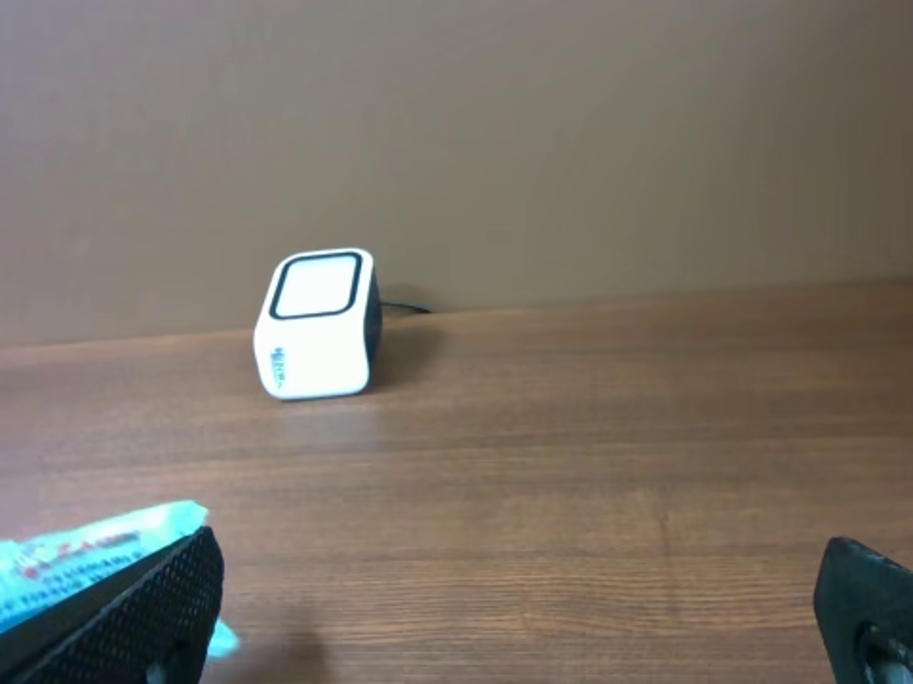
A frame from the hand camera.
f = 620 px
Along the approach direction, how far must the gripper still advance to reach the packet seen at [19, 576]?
Roughly 94 mm.
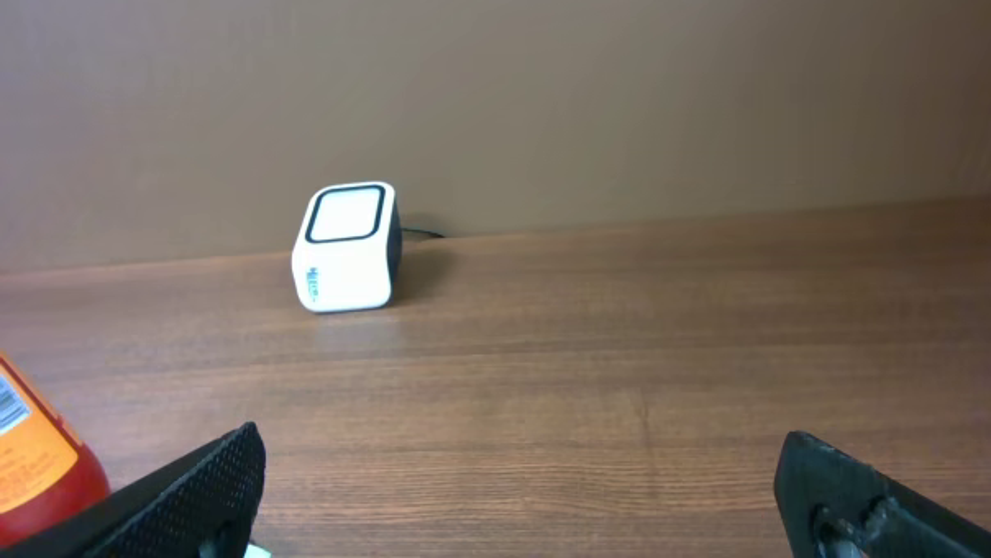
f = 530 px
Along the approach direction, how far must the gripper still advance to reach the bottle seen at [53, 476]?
Roughly 127 mm.
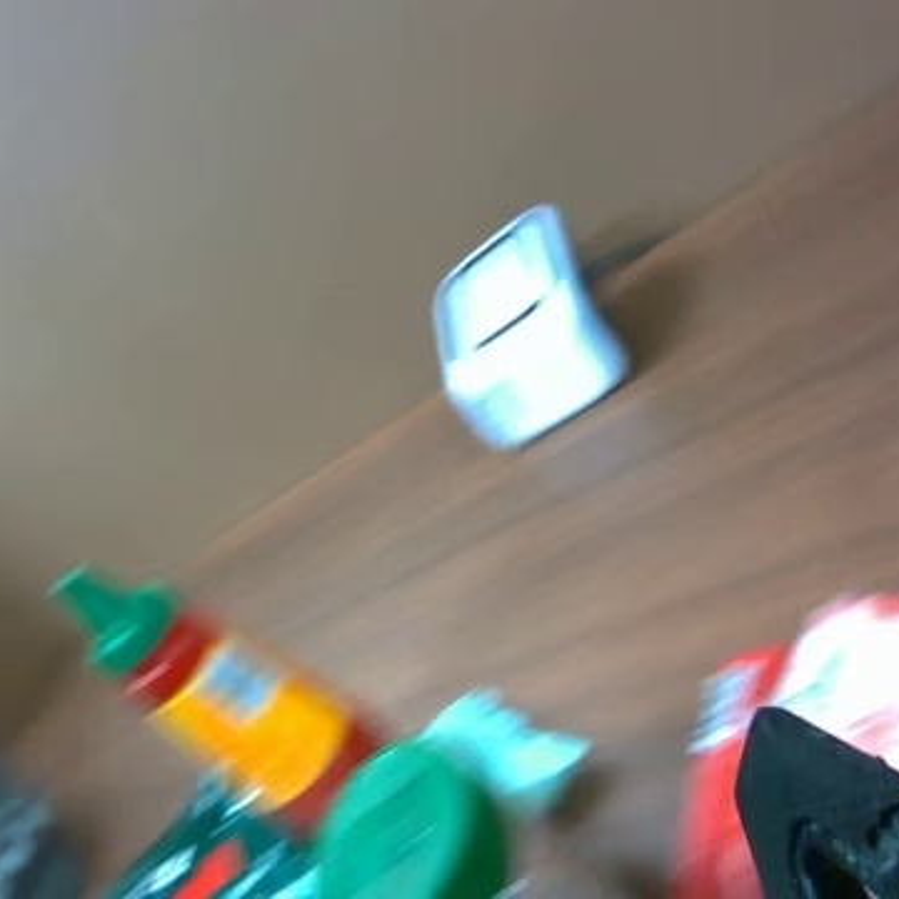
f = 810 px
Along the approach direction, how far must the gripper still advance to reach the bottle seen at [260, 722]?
Roughly 196 mm.
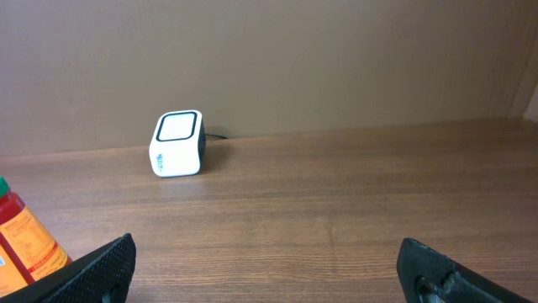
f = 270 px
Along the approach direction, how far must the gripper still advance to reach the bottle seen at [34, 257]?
Roughly 100 mm.
